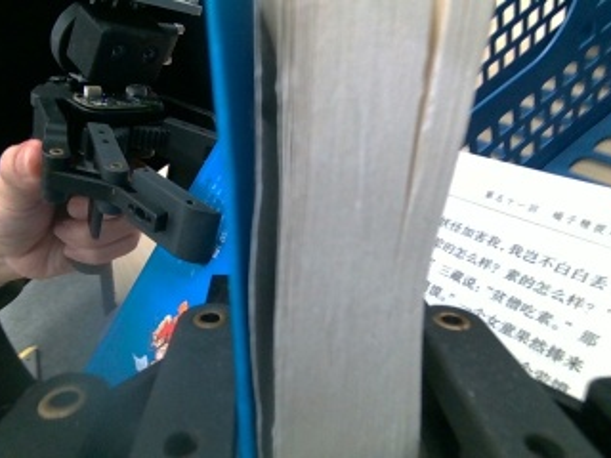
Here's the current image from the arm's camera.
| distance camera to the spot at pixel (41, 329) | 60 inches |
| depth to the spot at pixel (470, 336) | 3 inches |
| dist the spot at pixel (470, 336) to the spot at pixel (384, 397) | 1 inch |
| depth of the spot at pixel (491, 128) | 10 inches |
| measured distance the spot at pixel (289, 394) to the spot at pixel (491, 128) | 9 inches |
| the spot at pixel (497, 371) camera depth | 3 inches |
